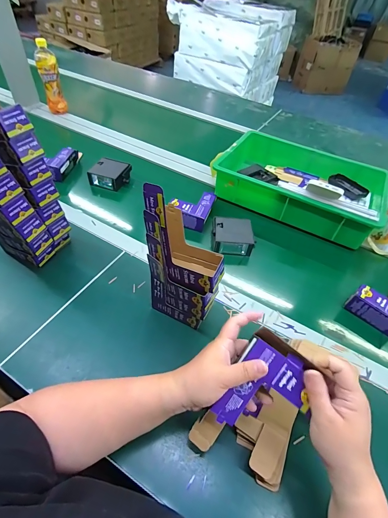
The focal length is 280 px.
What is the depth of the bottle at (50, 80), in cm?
98.4
